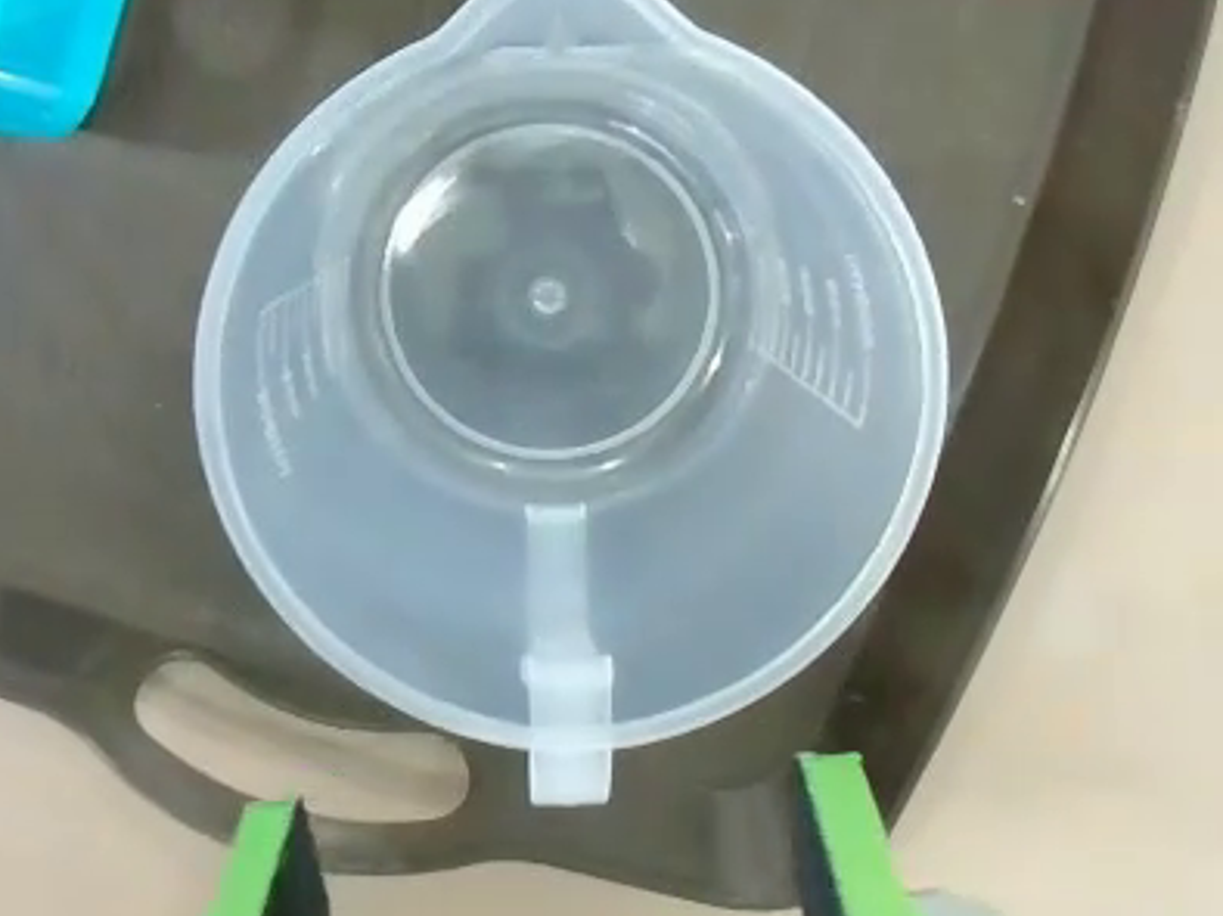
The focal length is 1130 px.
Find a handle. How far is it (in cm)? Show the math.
Pixel: (566, 693)
Edges: (522, 657), (606, 653)
Size in the image = √((606 - 522)² + (657 - 653)²) = 84 px
Real size ≈ 1.3 cm
Distance from the camera = focal length · real size / size in the image = 1130 · 1.3 / 84 = 17.5 cm
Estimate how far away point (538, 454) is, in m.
0.246
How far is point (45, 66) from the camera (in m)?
0.204
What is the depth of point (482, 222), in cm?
23.4
